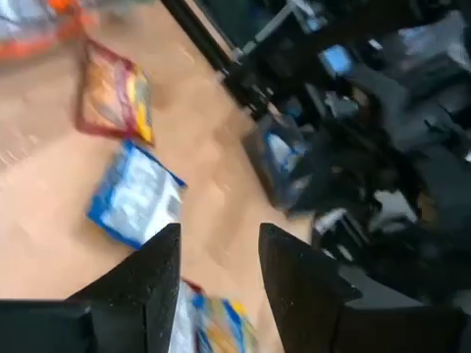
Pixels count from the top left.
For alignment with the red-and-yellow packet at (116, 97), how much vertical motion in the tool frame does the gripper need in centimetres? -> up 1.3 cm
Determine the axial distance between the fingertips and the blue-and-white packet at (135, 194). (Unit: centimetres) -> 24.9 cm
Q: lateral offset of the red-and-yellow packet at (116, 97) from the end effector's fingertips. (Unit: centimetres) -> left 11.2 cm
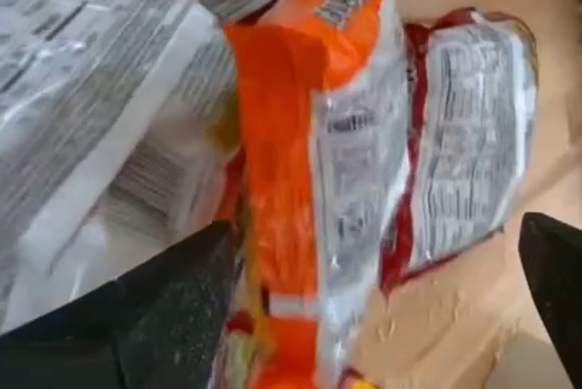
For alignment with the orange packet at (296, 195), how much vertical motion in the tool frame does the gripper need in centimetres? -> up 0.4 cm
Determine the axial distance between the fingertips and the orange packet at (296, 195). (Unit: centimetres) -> 2.1 cm
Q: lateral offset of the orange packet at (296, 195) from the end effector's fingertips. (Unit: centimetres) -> left 1.9 cm
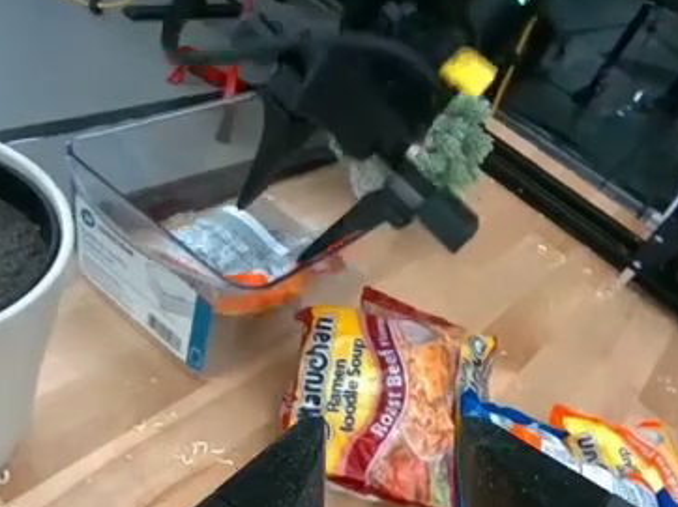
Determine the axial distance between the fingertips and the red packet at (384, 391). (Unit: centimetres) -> 24.5 cm
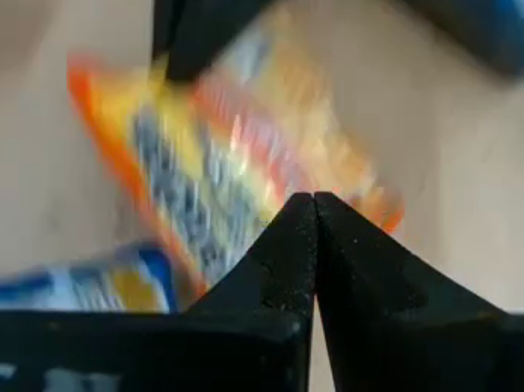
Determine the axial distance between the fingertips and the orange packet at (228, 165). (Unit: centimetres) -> 8.2 cm
